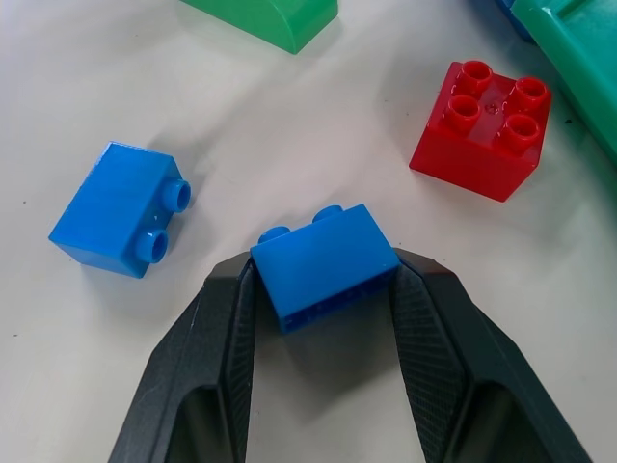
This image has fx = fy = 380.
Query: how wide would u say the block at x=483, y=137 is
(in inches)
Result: About 1.2 inches across.
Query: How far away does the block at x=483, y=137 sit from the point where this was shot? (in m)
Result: Around 0.104 metres.
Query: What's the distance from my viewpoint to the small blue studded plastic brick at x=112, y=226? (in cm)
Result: Looks like 9.1 centimetres.
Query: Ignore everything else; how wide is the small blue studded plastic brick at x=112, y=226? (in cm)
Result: roughly 2.5 centimetres
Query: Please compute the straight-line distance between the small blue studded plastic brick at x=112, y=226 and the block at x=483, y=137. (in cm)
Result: They're about 9.9 centimetres apart.
